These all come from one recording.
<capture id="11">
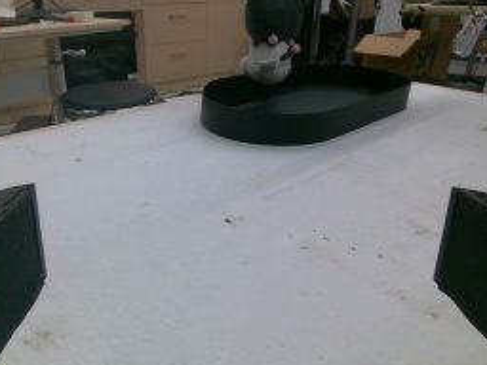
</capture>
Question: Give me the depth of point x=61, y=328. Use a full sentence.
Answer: Point x=61, y=328 sits 0.17 m from the camera.

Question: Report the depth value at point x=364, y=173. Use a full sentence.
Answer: The distance between the camera and point x=364, y=173 comes out to 0.34 m.

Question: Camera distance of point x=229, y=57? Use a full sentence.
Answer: From the lens, point x=229, y=57 is about 3.29 m away.

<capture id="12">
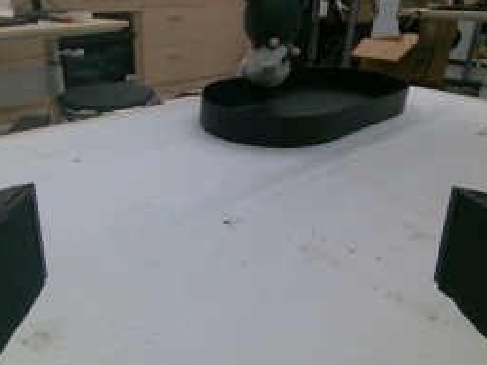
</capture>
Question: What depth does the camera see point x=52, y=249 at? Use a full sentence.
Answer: The camera sees point x=52, y=249 at a depth of 0.22 m.

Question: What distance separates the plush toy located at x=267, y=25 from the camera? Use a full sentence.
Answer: The plush toy located at x=267, y=25 lies at roughly 0.47 m from the camera.

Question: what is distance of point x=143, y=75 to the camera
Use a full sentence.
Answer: Point x=143, y=75 has a depth from the camera of 2.83 m.

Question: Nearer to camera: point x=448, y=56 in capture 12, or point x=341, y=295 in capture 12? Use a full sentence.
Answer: From the camera's viewpoint, the closer of point x=448, y=56 in capture 12 and point x=341, y=295 in capture 12 is point x=341, y=295 in capture 12.

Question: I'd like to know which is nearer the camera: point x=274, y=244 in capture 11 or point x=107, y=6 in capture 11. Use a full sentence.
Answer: Depth-wise, of point x=274, y=244 in capture 11 and point x=107, y=6 in capture 11, the nearer is point x=274, y=244 in capture 11.

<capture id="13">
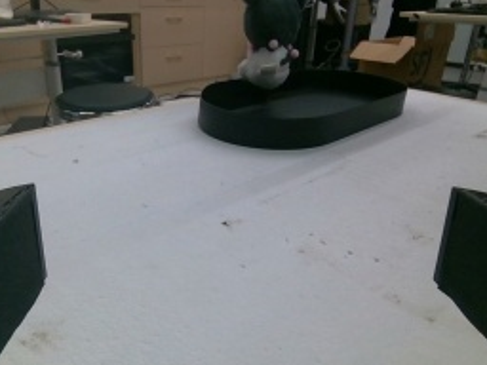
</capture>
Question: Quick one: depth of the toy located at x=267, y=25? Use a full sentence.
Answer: The z-distance from the camera to the toy located at x=267, y=25 is 0.45 m.

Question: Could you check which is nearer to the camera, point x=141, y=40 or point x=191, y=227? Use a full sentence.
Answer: Between point x=141, y=40 and point x=191, y=227, the one more in the foreground is point x=191, y=227.

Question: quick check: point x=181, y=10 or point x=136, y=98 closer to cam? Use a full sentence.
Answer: Of point x=181, y=10 and point x=136, y=98, the camera is closer to point x=136, y=98.

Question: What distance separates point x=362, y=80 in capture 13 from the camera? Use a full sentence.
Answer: The z-distance from the camera to point x=362, y=80 in capture 13 is 0.59 m.

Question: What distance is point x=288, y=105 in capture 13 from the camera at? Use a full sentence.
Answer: Point x=288, y=105 in capture 13 lies at roughly 0.53 m from the camera.

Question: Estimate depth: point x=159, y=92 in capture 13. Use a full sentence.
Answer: Relative to the camera, point x=159, y=92 in capture 13 sits at a depth of 2.97 m.

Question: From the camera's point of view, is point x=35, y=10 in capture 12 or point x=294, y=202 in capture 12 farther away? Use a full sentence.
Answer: Between point x=294, y=202 in capture 12 and point x=35, y=10 in capture 12, the one lying at greater depth is point x=35, y=10 in capture 12.

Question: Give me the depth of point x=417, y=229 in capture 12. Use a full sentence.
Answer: The camera sees point x=417, y=229 in capture 12 at a depth of 0.27 m.

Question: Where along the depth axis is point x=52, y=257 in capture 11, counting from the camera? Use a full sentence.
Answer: Looking through the camera, point x=52, y=257 in capture 11 is about 0.22 m away.

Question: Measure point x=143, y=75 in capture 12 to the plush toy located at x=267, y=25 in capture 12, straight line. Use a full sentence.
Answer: A string stretched from point x=143, y=75 in capture 12 to the plush toy located at x=267, y=25 in capture 12 would measure 2.54 m.

